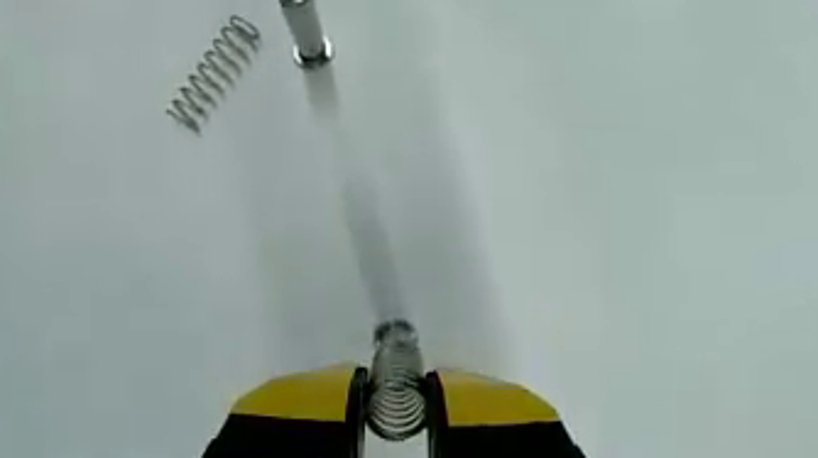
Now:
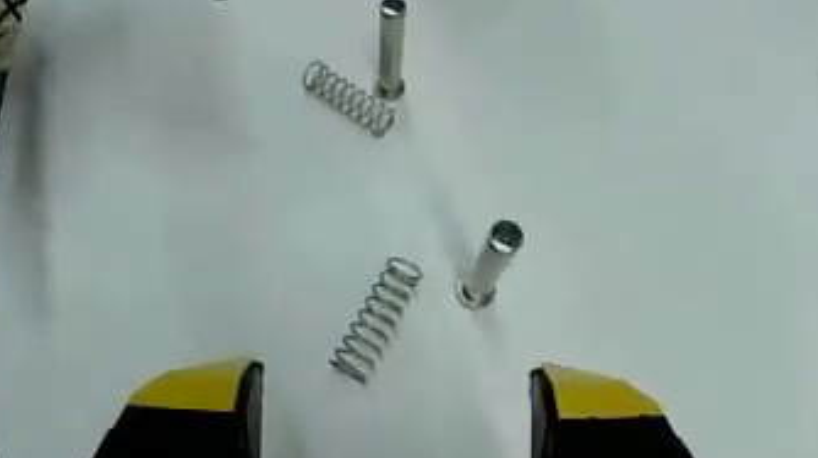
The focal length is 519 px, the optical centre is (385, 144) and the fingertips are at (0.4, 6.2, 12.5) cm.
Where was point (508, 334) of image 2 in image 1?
[342, 96]
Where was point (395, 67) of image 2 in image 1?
out of view
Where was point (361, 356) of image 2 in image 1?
[195, 106]
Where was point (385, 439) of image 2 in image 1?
[210, 184]
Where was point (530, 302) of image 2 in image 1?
[369, 65]
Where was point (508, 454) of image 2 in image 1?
[324, 212]
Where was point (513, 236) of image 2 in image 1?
out of view
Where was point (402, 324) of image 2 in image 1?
[239, 78]
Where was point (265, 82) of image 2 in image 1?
out of view
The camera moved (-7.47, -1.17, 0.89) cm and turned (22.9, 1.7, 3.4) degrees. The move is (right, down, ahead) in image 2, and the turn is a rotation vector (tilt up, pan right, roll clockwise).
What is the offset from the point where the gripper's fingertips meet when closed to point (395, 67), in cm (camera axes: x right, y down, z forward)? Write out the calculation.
Same point in image 1: out of view, so can't triangulate
Estimated depth ≈ 25.1 cm
Right of the camera = (x - centre x) · depth / focal length = (395 - 385) · 25.1 / 519 = 0.5 cm
Down from the camera = (y - centre y) · depth / focal length = (67 - 144) · 25.1 / 519 = -3.7 cm
From the fingertips = (right, down, depth) - fingertips = (0.5, -3.7, 25.1) - (0.4, 6.2, 12.5) = (0.1, -9.9, 12.6) cm
Would the fingertips close on that exact spot? no
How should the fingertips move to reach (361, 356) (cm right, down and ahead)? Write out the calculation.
Same point in image 1: (195, 106)
Lens distortion: small
With the camera's turn undone = (195, 106) rotated by (-22.9, -1.7, -3.4) degrees = (170, 334)
Disparity in x = 170 - 361 = -191 px
Pixels from centre = 170 - 385 = -215 px
Depth = (focal length · move right - pixels from centre · move ahead) / disparity = (519 · (-7.47) - (-215) · 0.89) / (-191) = (-3876.93 - (-191.35)) / (-191) = -3685.58 / (-191) = 19.3 cm
Right of the camera ≈ -1.0 cm
Down from the camera ≈ 8.4 cm
From the fingertips = (right, down, depth) - fingertips = (-1.0, 8.4, 19.3) - (0.4, 6.2, 12.5) = (-1.4, 2.2, 6.8) cm
Would the fingertips close on that exact spot? no
